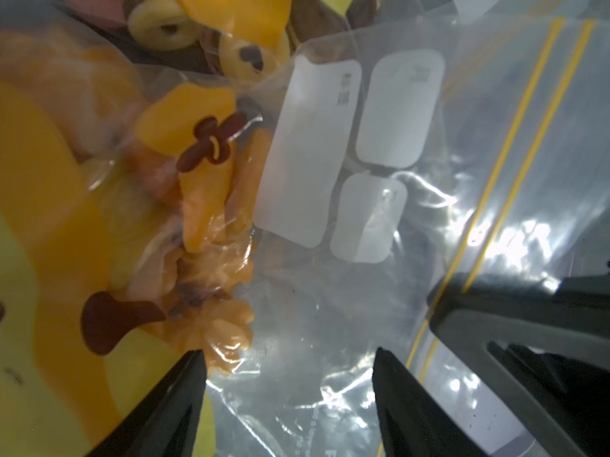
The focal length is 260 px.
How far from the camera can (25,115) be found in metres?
0.060

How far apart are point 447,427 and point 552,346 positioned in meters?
0.048

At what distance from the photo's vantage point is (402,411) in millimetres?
77

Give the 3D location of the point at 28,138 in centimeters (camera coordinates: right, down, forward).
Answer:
(-7.1, -2.2, 6.0)

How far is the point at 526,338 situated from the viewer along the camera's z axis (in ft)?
0.291

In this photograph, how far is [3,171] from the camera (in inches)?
2.28

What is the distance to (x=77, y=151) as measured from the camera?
0.066m

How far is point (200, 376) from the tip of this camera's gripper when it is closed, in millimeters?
31

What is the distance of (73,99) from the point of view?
6.6 centimetres

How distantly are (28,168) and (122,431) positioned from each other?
65mm

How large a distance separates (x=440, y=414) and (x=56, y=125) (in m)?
0.124

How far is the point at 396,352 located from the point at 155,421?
0.149 meters

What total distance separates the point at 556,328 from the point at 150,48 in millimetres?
176

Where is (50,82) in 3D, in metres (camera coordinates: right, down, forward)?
(-0.071, -0.038, 0.065)

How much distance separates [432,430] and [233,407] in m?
0.128

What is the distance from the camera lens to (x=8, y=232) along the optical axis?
0.191 ft

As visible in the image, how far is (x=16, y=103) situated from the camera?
0.059 meters

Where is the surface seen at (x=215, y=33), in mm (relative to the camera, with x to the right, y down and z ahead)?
(-34, -70, 94)

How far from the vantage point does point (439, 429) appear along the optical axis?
6.5 centimetres
